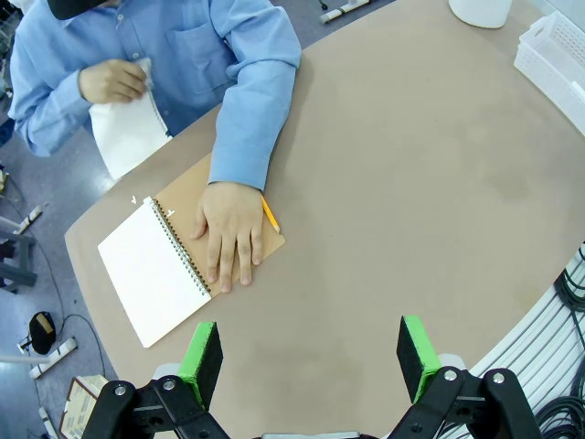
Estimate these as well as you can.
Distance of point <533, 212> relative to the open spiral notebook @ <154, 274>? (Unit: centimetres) 61.0 cm.
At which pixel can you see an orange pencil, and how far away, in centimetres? <269, 215>, 48.8 cm
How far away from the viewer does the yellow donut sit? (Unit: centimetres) There isn't a yellow donut in this view.
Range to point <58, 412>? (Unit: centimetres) 134.0 cm.
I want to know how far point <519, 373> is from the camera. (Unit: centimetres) 46.0 cm.
